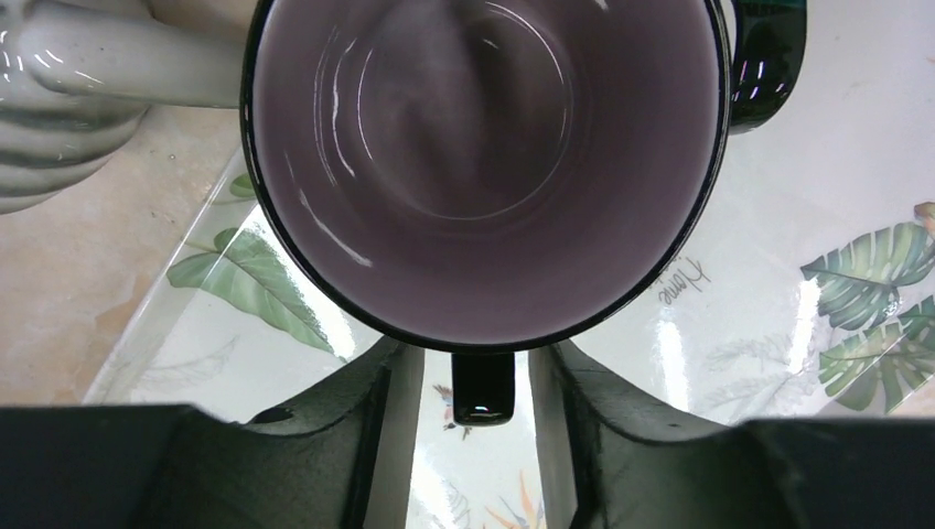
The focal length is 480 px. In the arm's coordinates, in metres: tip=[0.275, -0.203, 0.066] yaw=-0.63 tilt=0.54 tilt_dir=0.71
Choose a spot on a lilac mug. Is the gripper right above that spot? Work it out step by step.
Lilac mug: at (485, 138)
Where the gripper would land: (475, 326)
Offset right in the picture ≈ 0.001 m
Offset up in the picture ≈ 0.058 m
Picture right, in the arm's axes = (cos(yaw), sin(yaw)) = (cos(-0.63), sin(-0.63)) = (0.808, -0.589)
Picture up, in the arm's axes = (-sin(yaw), cos(yaw)) = (0.589, 0.808)
Move = offset right × picture right + offset up × picture up = 0.001 × (0.808, -0.589) + 0.058 × (0.589, 0.808) = (0.035, 0.046) m
Target = tip + move = (0.275, -0.203) + (0.035, 0.046) = (0.310, -0.157) m
Length of the move = √(0.035² + 0.046²) = 0.058 m
Lined up (within 0.02 m)? 0.058 ≥ 0.02, so no
